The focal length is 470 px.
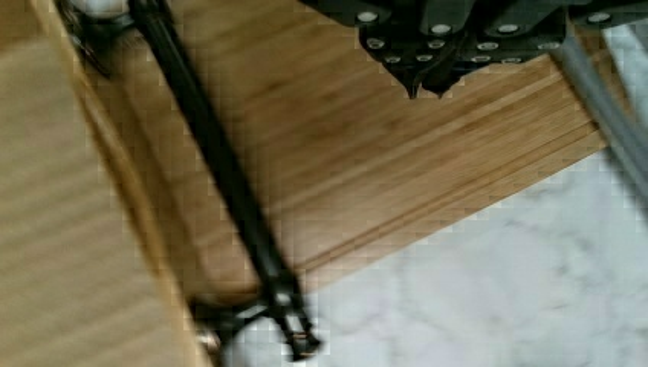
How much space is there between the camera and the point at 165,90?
1.278ft

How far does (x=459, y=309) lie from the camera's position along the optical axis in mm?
389

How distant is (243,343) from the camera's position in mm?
377

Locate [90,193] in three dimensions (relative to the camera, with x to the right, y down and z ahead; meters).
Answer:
(-0.194, 0.012, 0.383)

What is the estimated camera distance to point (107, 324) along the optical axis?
37.6 cm

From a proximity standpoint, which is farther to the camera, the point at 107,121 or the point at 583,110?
the point at 583,110

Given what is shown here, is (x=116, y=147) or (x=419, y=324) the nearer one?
(x=116, y=147)

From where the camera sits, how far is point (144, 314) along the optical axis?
1.243ft

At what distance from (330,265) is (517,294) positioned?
0.16m

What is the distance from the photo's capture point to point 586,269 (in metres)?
0.40

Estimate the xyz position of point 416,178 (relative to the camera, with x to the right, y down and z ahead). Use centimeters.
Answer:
(7.0, 0.0, 38.7)

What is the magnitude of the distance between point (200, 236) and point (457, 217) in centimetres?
20.7

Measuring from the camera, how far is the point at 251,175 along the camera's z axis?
382 mm

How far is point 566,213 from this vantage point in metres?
0.40

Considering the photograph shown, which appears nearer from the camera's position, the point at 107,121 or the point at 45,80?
the point at 107,121

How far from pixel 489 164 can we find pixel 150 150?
27.4cm

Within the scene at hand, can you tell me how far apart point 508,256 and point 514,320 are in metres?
0.05

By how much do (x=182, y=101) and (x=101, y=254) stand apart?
15.2cm

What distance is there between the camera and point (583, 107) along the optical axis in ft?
1.31

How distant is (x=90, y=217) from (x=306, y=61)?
0.22 meters

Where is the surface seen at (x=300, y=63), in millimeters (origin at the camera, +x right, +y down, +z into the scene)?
(-26, -97, 396)
